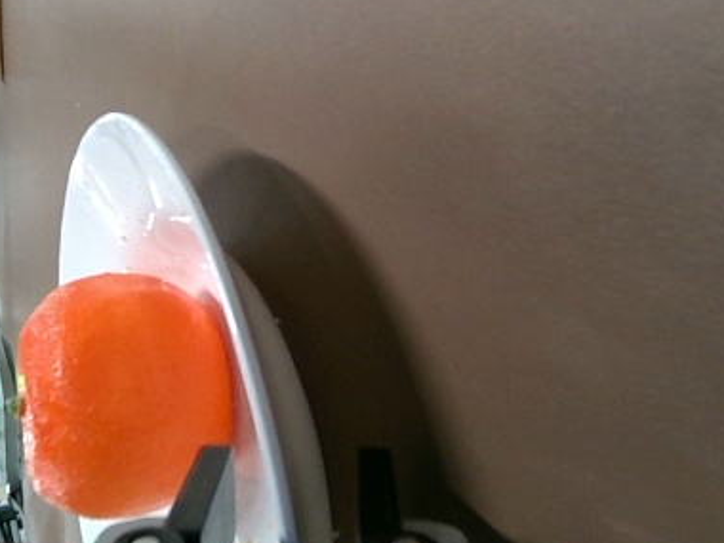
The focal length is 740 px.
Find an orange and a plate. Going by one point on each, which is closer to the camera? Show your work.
Orange: at (120, 353), depth ≈ 19.5 cm
Plate: at (134, 212), depth ≈ 25.3 cm
Compare the depths: 19.5 < 25.3
Closer to the camera: orange
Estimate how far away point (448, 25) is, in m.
0.133
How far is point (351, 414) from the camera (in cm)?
17.3
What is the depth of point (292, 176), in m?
0.190
